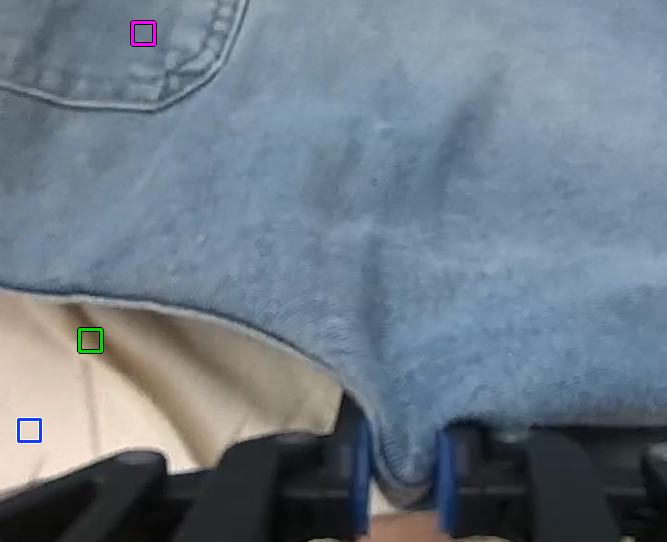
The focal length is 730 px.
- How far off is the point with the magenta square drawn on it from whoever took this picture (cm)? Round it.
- Estimated at 26 centimetres.
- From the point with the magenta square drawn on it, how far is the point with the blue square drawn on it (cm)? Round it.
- It's about 15 centimetres.
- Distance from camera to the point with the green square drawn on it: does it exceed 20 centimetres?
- yep
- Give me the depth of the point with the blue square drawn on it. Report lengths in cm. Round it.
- Looks like 24 centimetres.
